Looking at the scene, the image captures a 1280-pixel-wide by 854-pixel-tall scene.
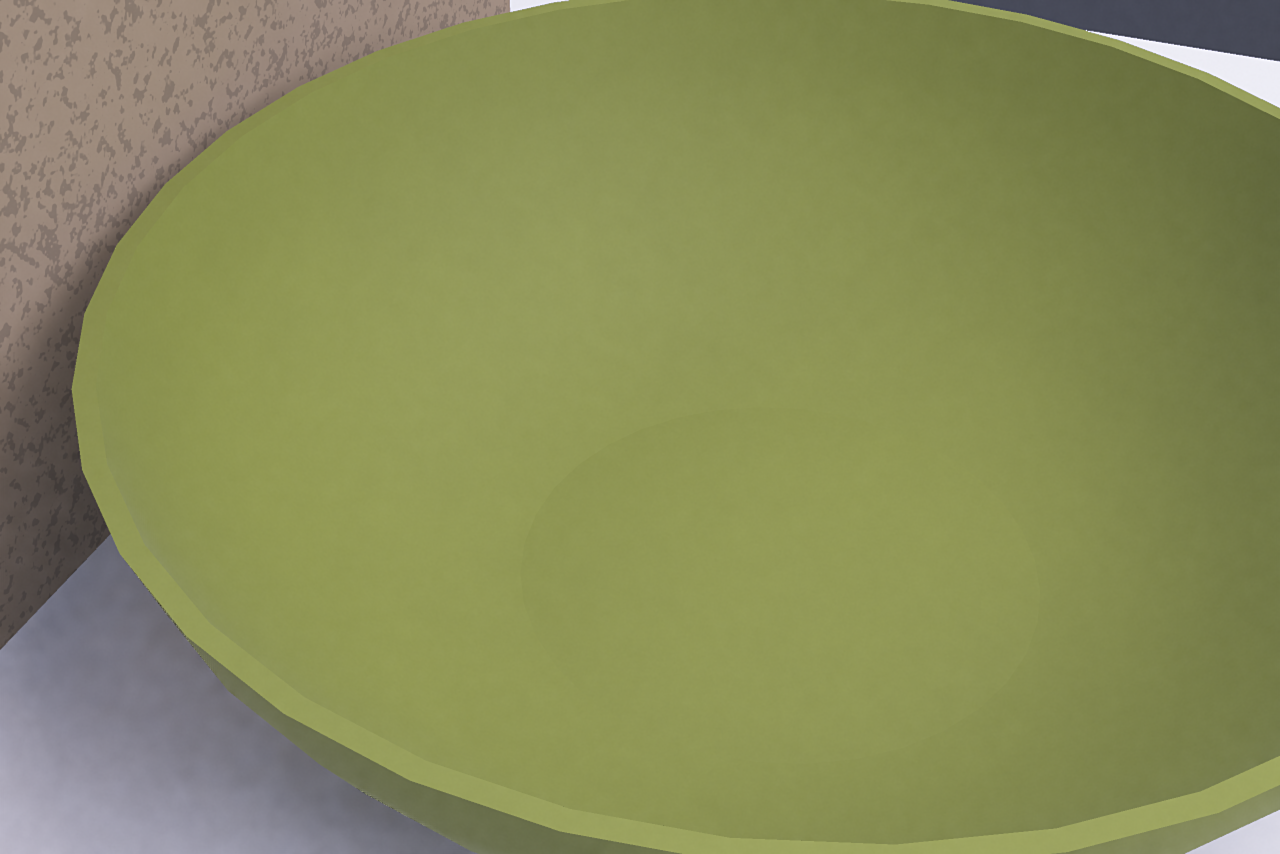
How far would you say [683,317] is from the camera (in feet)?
1.095

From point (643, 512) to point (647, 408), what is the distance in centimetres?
2.6

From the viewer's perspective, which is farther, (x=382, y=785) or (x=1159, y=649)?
(x=1159, y=649)

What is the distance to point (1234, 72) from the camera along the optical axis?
42.4 centimetres

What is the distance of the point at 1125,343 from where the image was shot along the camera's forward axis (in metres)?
0.314

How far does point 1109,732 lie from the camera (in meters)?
0.261

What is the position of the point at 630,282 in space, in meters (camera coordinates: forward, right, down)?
(0.334, -0.002, -0.025)

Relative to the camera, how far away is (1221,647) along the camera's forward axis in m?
0.266

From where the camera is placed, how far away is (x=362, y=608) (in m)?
0.273

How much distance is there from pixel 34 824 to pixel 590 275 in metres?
0.131

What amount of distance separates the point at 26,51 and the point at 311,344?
6.6 centimetres

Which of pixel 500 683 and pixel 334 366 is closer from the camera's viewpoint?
pixel 500 683

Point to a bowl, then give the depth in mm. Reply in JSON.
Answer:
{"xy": [725, 430], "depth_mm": 318}

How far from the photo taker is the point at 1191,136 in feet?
1.026

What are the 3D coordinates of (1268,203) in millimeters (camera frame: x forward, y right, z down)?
(303, 99, -35)

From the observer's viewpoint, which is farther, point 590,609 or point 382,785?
point 590,609

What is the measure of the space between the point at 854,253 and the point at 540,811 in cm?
16.8

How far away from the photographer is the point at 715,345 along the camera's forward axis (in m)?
0.332
